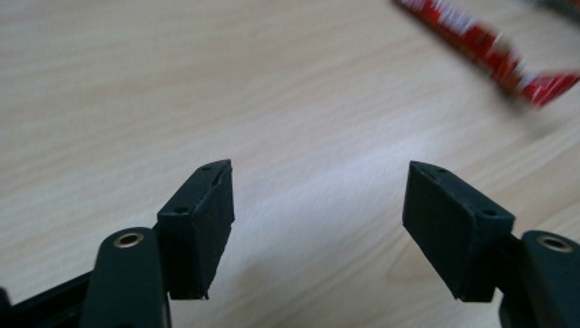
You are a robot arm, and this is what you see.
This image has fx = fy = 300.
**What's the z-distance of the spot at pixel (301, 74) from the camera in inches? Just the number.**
7.2

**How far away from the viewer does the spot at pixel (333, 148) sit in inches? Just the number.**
6.0

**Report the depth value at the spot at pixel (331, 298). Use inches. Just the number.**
4.4

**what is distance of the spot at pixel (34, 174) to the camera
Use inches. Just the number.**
5.5

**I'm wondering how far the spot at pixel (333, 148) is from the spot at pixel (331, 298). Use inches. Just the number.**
2.8

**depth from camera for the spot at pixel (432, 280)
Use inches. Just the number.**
4.5

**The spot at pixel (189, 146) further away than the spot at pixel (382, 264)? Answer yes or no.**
Yes.

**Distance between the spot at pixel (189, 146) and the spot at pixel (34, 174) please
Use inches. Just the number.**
2.8

